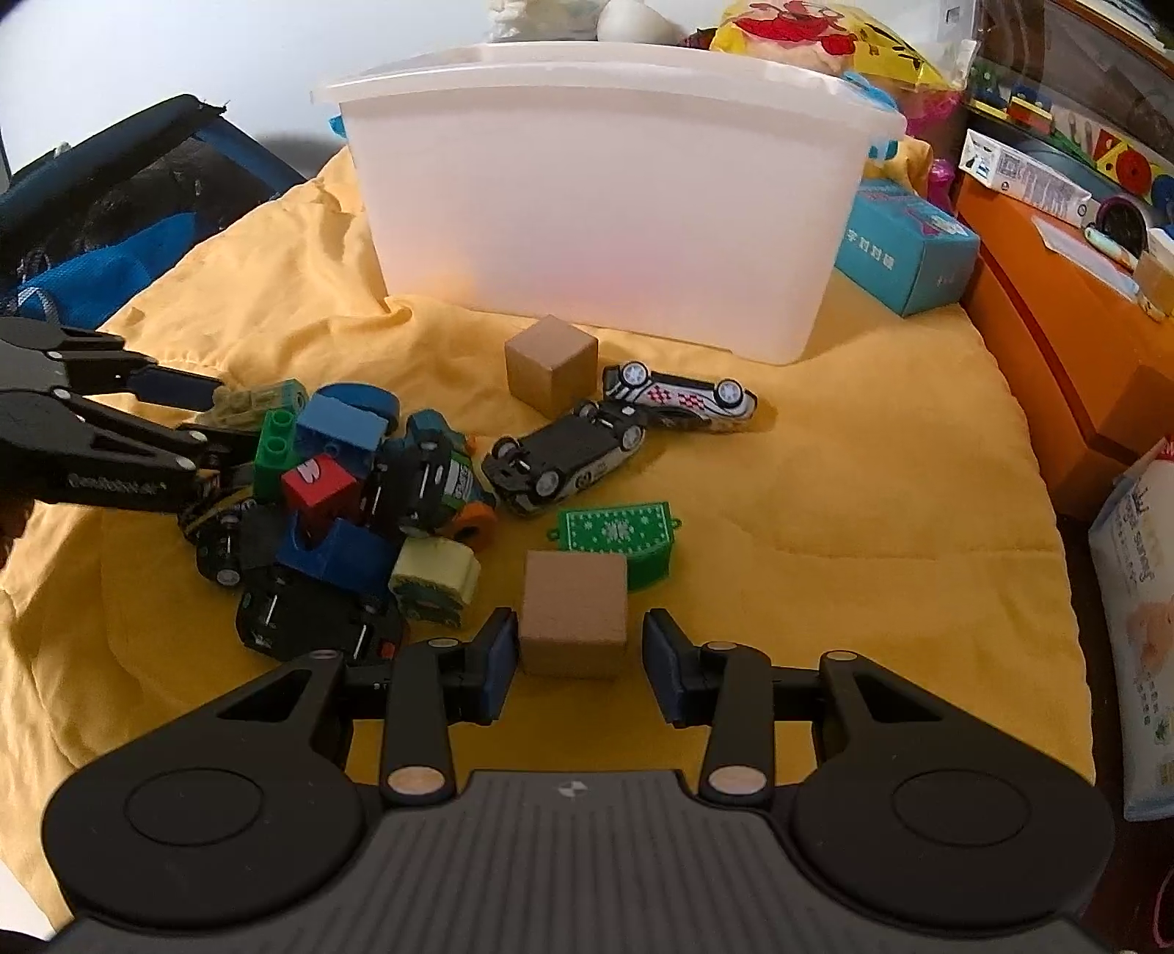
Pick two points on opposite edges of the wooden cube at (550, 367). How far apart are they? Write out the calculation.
Real size: about 4.4 cm
Opposite edges: (511, 393), (595, 338)
Size in pixels = sqrt((595 - 511)^2 + (393 - 338)^2) = 100 px
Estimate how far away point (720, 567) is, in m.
0.185
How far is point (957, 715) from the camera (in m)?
0.061
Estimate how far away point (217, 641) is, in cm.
16.2
